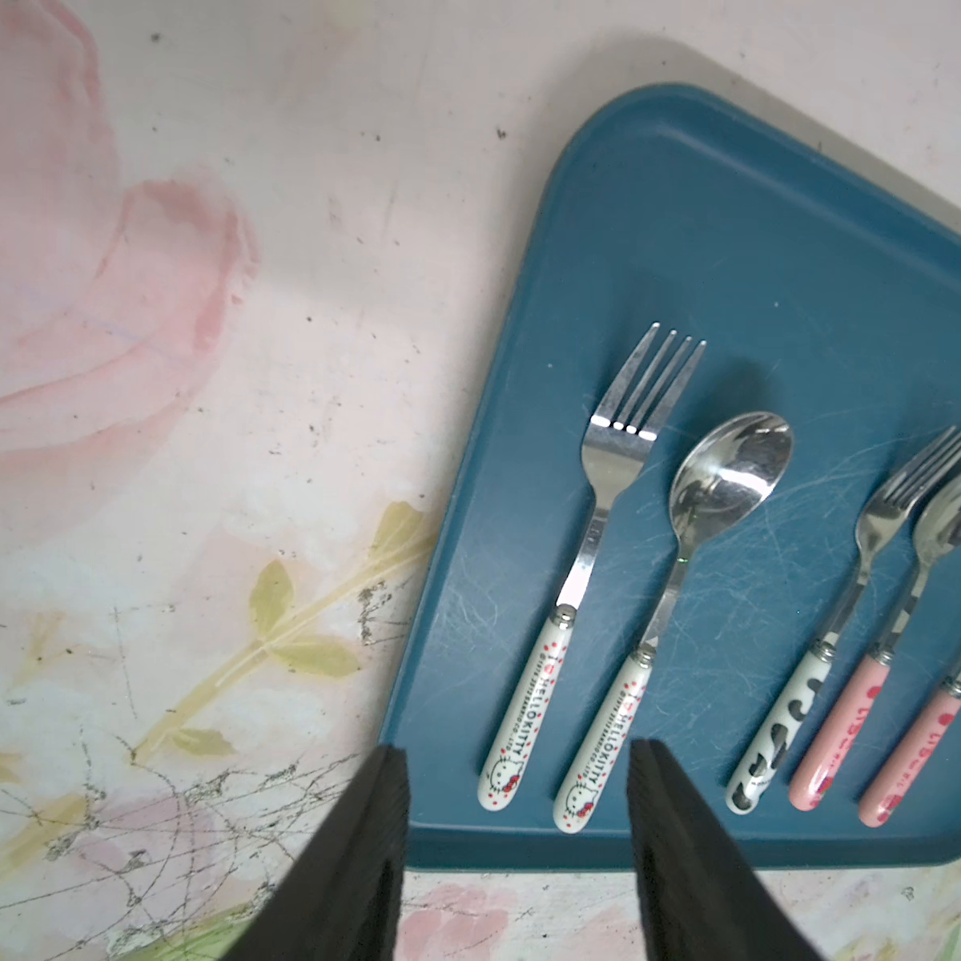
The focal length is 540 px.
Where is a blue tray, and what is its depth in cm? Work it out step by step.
Location: (872, 328)
Edge pixels: (584, 869), (956, 234)
Apparent span = sqrt((956 - 584)**2 + (869 - 234)**2) = 736 px
Actual span ~ 27.3 cm
Depth = focal length * actual span / apparent span = 540 * 27.3 / 736 = 20.0 cm
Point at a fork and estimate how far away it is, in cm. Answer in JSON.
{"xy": [904, 765], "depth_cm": 27.3}
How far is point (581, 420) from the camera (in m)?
0.173
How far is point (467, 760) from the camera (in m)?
0.213
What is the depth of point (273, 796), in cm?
20.1
